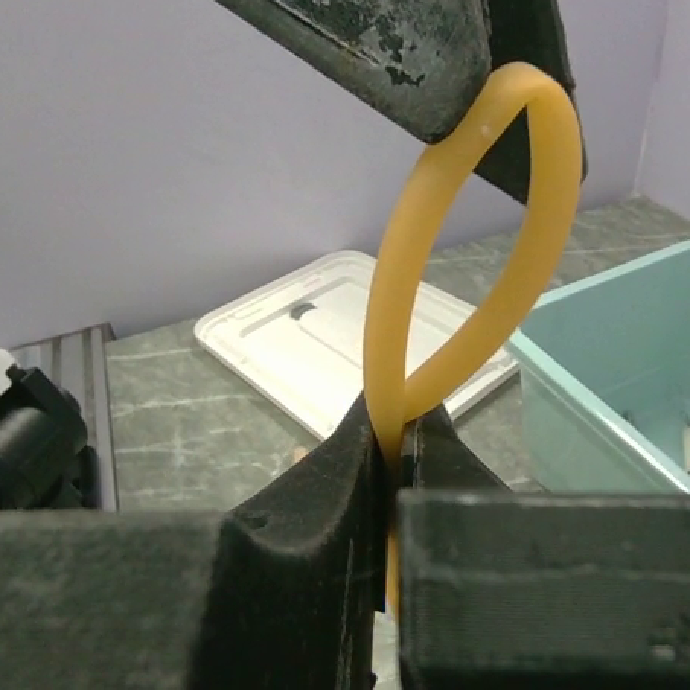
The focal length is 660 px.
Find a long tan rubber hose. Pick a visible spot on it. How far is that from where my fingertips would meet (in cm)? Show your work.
Where the fingertips would meet: pixel (405, 404), depth ≈ 14.9 cm
Long tan rubber hose: pixel (520, 89), depth ≈ 8.8 cm
Forward = object depth - fingertip depth = 8.8 - 14.9 = -6.1 cm
Right of the fingertips ≈ 1.8 cm
Down from the fingertips ≈ -5.0 cm
Straight-line distance = sqrt(forward^2 + right^2 + down^2) = sqrt((-6.1)^2 + 1.8^2 + (-5.0)^2) = 8.1 cm
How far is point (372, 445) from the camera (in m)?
0.107
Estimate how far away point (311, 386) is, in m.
0.608
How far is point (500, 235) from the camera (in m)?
0.838
